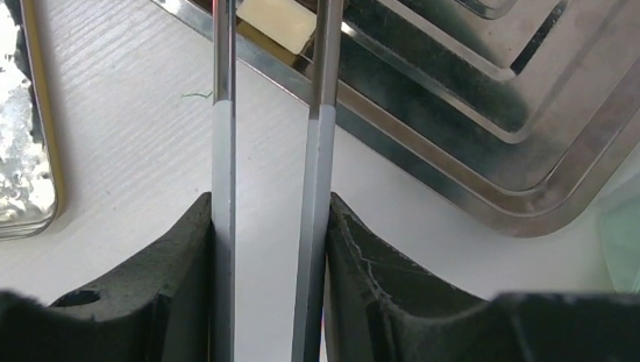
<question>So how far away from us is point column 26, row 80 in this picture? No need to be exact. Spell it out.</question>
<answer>twenty-five centimetres</answer>
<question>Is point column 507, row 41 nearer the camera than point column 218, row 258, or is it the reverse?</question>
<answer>point column 218, row 258</answer>
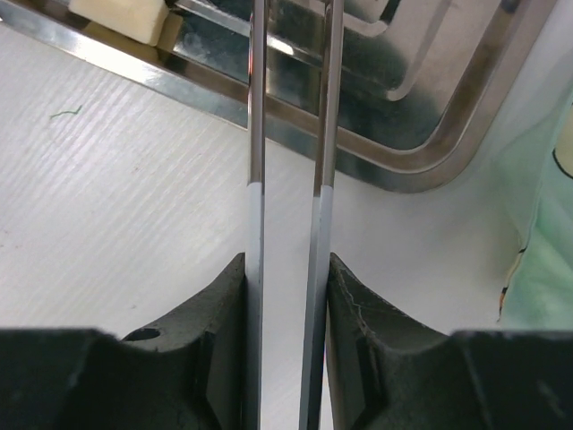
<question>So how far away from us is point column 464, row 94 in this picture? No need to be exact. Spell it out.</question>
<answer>nineteen centimetres</answer>
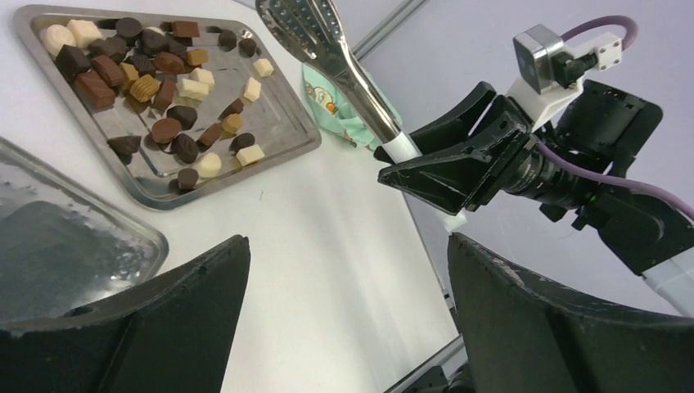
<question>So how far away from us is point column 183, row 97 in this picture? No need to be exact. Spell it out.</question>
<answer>forty-seven centimetres</answer>
